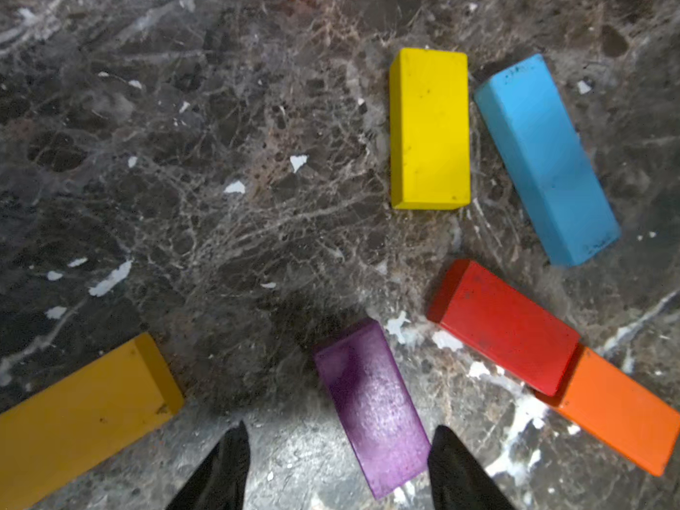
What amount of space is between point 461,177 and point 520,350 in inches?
2.89

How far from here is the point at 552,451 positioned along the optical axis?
6.20 inches

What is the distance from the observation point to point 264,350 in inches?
5.33

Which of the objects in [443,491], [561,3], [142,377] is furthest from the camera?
[561,3]

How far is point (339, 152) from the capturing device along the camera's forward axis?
0.144 meters

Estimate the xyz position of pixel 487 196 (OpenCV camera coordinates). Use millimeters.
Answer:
(70, -26, 157)

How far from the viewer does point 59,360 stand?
0.121 meters

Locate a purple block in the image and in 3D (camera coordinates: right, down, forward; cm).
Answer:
(371,407), at (1.2, 5.6, 12.9)

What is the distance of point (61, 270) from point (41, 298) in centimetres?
1.2

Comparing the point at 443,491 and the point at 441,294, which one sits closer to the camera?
the point at 443,491

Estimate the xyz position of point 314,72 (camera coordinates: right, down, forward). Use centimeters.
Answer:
(-1.1, -7.5, 14.3)

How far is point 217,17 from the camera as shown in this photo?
137 millimetres

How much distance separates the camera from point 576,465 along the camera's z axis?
0.160 metres

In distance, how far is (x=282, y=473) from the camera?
0.443 feet

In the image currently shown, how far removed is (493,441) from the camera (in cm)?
15.3

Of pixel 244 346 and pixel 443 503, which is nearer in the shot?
pixel 443 503

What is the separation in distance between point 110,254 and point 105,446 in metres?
0.064
